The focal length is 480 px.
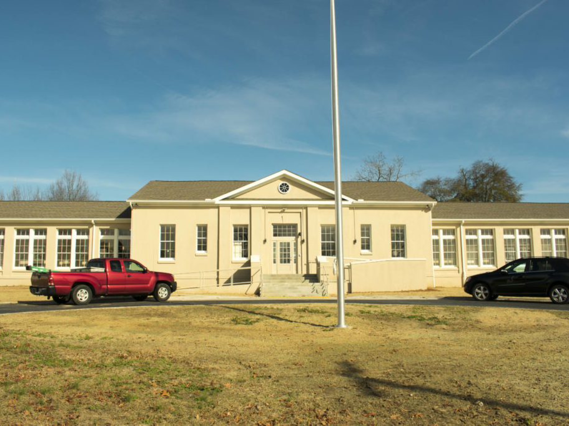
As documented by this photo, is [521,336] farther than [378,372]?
Yes

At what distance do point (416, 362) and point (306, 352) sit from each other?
6.56 ft

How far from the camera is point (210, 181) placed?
31.2 metres

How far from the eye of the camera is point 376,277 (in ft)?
82.1

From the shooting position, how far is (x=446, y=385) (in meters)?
6.75

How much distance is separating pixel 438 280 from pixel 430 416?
24.6 m

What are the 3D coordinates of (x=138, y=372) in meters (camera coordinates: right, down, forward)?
(-2.22, 2.44, 7.27)

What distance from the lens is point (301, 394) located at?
6355 mm

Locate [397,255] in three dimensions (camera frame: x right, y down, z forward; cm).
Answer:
(663, 249, 2815)

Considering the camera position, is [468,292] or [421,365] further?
[468,292]

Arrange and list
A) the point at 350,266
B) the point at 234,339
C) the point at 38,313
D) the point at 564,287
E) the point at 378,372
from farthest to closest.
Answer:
the point at 350,266 → the point at 564,287 → the point at 38,313 → the point at 234,339 → the point at 378,372

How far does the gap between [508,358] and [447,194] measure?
56965 mm

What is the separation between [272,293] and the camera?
2395cm

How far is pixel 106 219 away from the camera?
1103 inches

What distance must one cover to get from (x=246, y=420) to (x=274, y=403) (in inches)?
26.6

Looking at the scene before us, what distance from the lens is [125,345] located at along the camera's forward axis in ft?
30.4

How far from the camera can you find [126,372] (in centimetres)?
726

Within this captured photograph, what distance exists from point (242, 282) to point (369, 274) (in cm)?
684

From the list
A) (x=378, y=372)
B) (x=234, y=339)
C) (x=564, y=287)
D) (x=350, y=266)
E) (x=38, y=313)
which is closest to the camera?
(x=378, y=372)

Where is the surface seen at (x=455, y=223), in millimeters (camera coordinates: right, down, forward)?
(10554, 659, 29649)

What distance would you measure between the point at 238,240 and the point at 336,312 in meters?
13.6

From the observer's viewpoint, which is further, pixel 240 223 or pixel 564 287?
pixel 240 223

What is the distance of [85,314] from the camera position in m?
13.7
